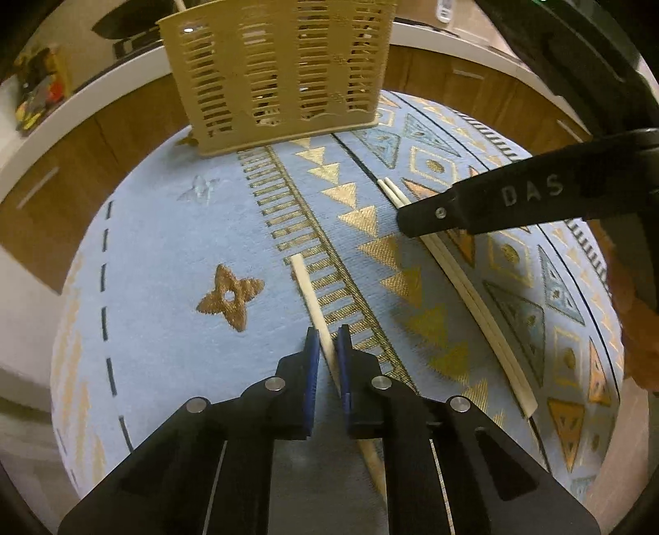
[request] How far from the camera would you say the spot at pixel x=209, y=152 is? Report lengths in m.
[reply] 0.196 m
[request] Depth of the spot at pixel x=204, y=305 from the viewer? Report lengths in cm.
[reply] 13.5 cm
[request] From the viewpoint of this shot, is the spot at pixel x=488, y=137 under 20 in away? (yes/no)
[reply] yes
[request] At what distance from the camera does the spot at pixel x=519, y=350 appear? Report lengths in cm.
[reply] 12.4 cm
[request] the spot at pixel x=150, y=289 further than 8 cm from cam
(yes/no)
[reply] yes
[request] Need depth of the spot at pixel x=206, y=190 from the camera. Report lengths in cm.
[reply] 17.8 cm
